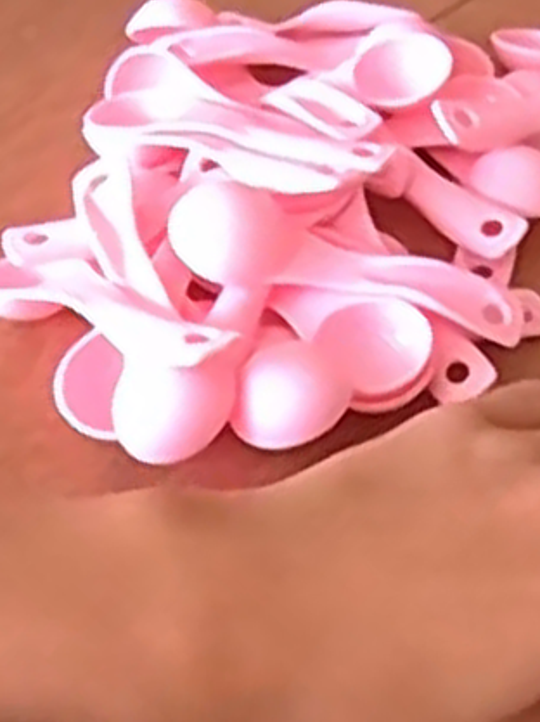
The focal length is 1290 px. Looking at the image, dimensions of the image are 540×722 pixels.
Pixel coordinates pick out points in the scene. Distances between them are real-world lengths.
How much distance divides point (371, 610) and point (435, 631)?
1.5 centimetres

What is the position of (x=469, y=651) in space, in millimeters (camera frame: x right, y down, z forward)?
(44, 64, 287)

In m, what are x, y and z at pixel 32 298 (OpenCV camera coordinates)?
(-0.074, -0.020, 0.415)

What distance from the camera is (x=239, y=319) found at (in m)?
0.409

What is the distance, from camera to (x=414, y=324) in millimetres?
401

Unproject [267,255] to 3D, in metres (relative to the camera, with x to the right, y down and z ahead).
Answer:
(-0.001, -0.033, 0.409)

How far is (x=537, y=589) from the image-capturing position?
290 mm

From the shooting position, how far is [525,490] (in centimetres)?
29.7

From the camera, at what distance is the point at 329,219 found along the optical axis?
0.431 meters

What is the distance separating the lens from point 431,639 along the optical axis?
287mm

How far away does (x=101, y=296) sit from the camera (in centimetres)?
40.0

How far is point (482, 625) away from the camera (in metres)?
0.288

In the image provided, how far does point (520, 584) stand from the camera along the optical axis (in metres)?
0.290
